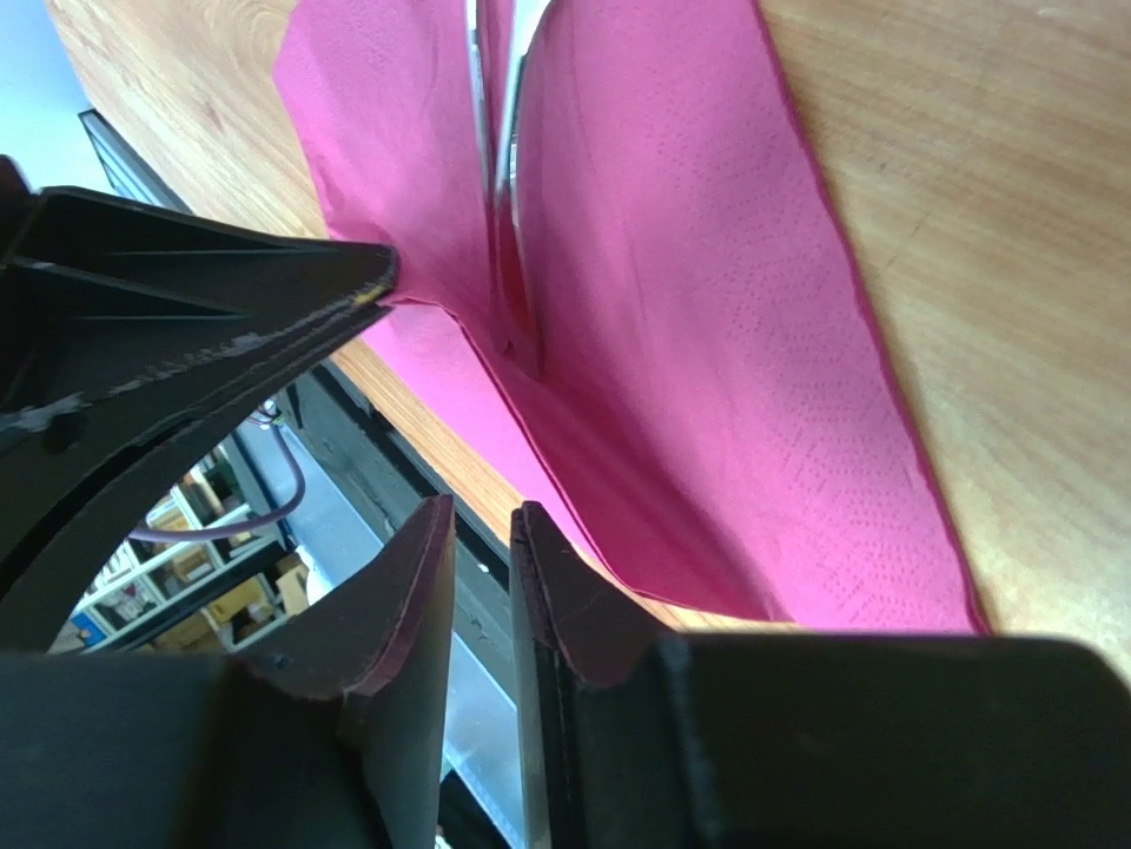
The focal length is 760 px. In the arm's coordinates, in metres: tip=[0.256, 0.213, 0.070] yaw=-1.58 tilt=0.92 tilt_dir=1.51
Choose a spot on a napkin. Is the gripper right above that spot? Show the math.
Napkin: pixel (708, 443)
Where the gripper would land: (676, 383)
Gap right in the picture ≈ 0.011 m
Gap up in the picture ≈ -0.011 m
Picture right, in the arm's axes = (cos(yaw), sin(yaw)) = (cos(-1.58), sin(-1.58)) = (-0.009, -1.000)
Picture up, in the arm's axes = (-sin(yaw), cos(yaw)) = (1.000, -0.009)
Move = gap right × picture right + gap up × picture up = 0.011 × (-0.009, -1.000) + (-0.011) × (1.000, -0.009) = (-0.011, -0.011) m
Goal = tip + move = (0.256, 0.213) + (-0.011, -0.011) = (0.245, 0.202) m
Length of the move = √((-0.011)² + (-0.011)²) = 0.016 m
Lined up (within 0.02 m)? 0.016 < 0.02, so yes
